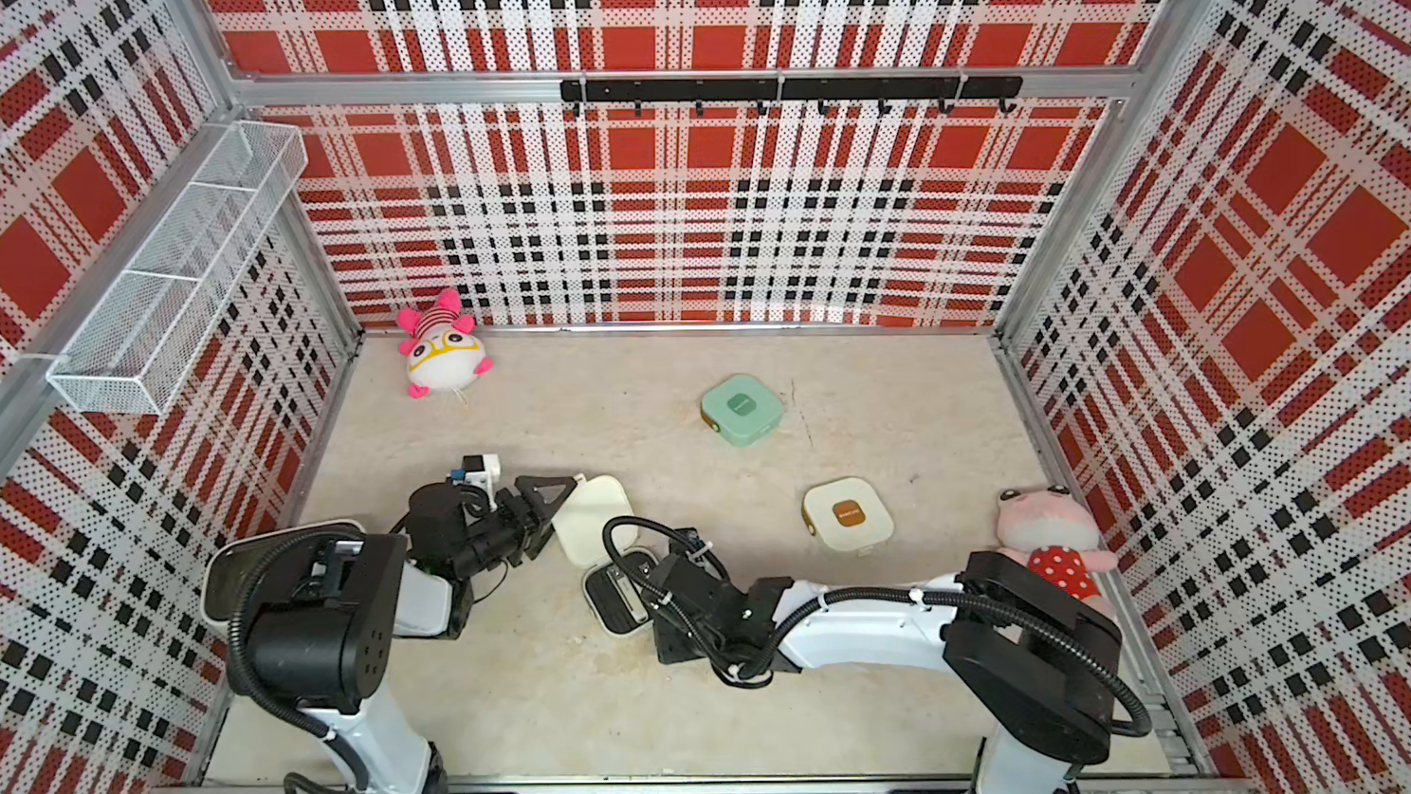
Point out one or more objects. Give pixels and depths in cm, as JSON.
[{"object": "mint green manicure case", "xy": [742, 409], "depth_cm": 109.1}, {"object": "white wire mesh shelf", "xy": [136, 351], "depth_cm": 69.7}, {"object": "pink white owl plush", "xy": [443, 352], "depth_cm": 110.3}]
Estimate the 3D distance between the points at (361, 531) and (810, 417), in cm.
68.1
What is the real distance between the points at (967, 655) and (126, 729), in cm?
84.5
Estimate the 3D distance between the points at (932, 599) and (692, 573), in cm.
24.8
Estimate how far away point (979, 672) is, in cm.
45.0
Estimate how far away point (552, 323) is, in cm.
129.1
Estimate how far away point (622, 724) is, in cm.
83.0
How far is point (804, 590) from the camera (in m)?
0.624
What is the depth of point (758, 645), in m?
0.619
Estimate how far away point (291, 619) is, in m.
0.497
